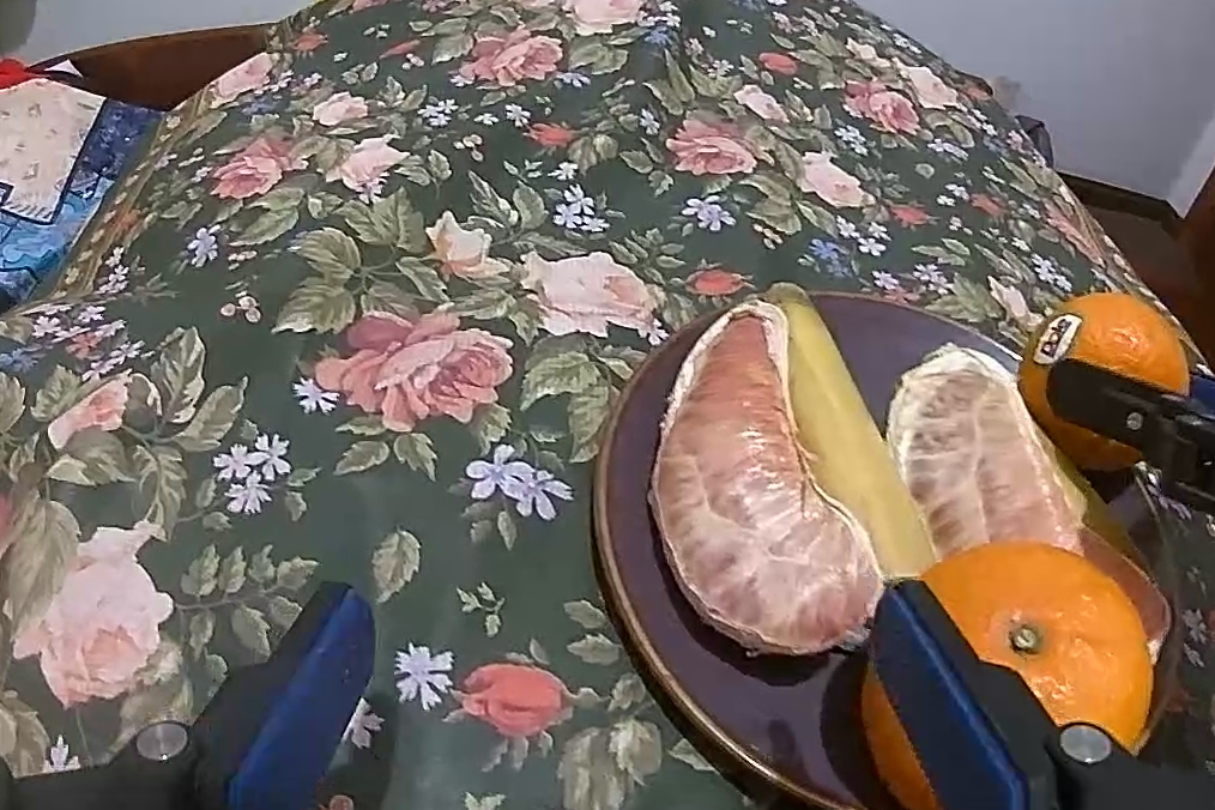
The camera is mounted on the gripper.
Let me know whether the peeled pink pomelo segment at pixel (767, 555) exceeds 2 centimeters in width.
Yes.
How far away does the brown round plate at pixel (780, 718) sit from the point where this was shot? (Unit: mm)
About 160 millimeters.
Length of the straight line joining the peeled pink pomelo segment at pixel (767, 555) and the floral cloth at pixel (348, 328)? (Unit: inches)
About 6.0 inches.
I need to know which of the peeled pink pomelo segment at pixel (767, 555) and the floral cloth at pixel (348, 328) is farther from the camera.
The floral cloth.
